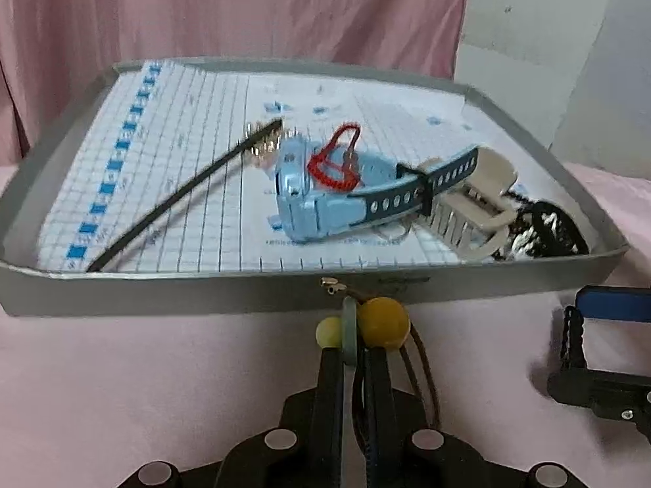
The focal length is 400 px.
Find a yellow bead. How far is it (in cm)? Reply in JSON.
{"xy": [384, 323], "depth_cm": 12.2}
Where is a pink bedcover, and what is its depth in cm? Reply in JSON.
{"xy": [77, 403], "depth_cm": 11.9}
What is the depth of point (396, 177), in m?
0.192
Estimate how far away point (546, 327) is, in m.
0.194
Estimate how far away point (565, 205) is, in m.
0.266
